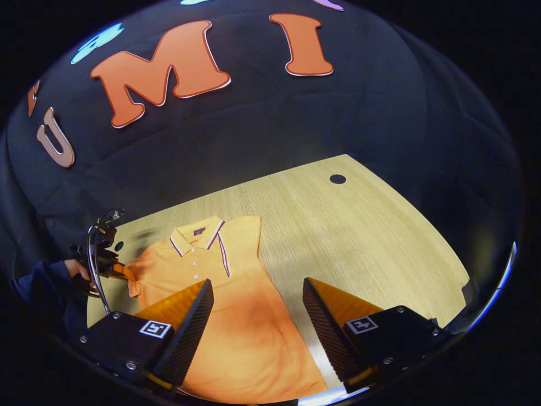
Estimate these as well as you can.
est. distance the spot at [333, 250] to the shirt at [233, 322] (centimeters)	26.9
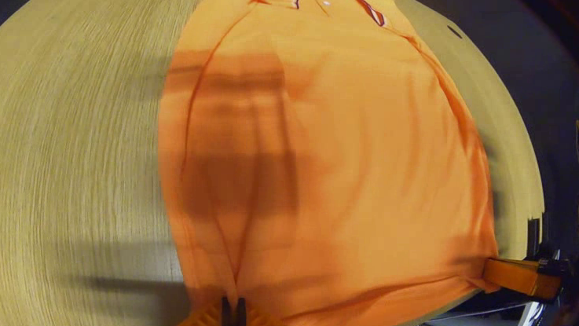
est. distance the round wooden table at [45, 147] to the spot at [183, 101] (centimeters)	10.9
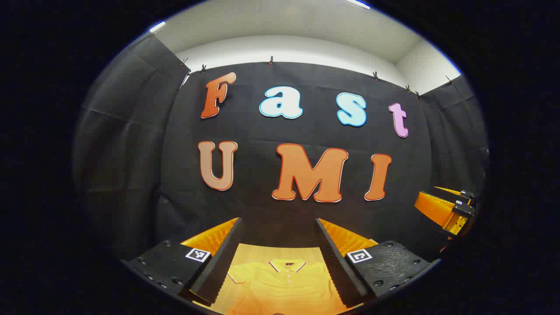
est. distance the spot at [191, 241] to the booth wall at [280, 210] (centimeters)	63.3
